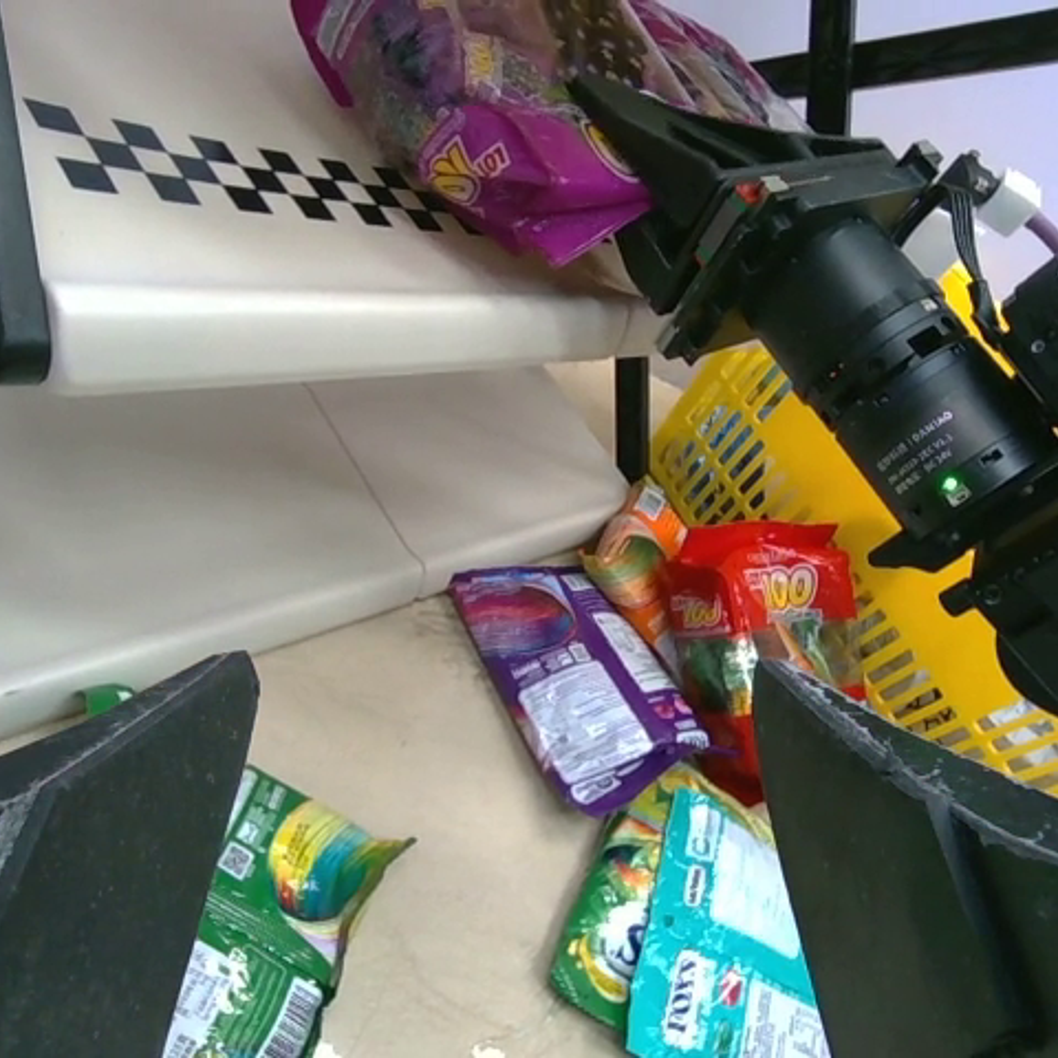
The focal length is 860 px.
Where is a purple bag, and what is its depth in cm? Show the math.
Location: (605, 721)
Endpoints: (508, 570), (645, 786)
Apparent span = sqrt((645 - 508)**2 + (786 - 570)**2) = 256 px
True span ~ 15.3 cm
Distance = focal length * true span / apparent span = 860 * 15.3 / 256 = 51.4 cm
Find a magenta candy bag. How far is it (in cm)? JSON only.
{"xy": [452, 82], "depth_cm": 28.8}
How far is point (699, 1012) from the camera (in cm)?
41.4
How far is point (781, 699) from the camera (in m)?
0.130
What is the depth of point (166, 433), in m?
0.448
